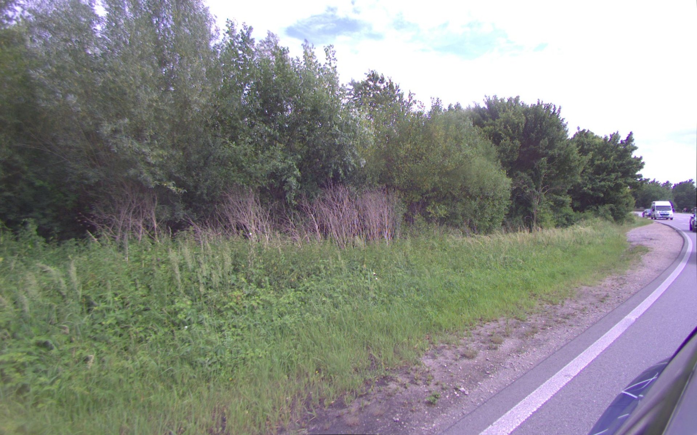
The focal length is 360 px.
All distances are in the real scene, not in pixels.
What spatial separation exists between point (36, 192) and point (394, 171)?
32.3 ft

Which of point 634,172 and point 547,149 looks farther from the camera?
point 634,172

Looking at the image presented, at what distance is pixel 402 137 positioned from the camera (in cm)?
1334

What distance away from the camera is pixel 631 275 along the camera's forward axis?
27.7 ft

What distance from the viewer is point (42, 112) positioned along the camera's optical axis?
7.28m

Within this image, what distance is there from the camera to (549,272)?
794 cm

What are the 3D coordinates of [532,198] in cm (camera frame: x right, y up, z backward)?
(1205, 90, -2304)

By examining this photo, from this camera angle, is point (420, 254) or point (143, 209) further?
point (420, 254)

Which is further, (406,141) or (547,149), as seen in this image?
(547,149)

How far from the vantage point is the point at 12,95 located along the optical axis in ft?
23.6

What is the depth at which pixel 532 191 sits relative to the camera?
22838 millimetres

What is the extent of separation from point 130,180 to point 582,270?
10.4m

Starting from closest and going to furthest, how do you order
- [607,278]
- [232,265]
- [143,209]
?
[232,265] → [143,209] → [607,278]

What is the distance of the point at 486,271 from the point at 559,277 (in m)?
1.69

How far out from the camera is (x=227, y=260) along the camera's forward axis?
5.10m

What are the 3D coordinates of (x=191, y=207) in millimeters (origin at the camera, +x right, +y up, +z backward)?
(-3415, 137, -8077)

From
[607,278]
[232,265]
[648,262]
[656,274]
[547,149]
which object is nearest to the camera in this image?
[232,265]

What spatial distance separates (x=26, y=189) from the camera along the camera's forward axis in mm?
7553

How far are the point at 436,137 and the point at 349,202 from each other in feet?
16.4

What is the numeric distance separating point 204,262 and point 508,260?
24.5 feet

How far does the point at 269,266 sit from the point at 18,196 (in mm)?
5881

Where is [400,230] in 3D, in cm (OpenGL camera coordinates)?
(177, -50, -1113)

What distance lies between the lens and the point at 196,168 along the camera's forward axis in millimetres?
7436
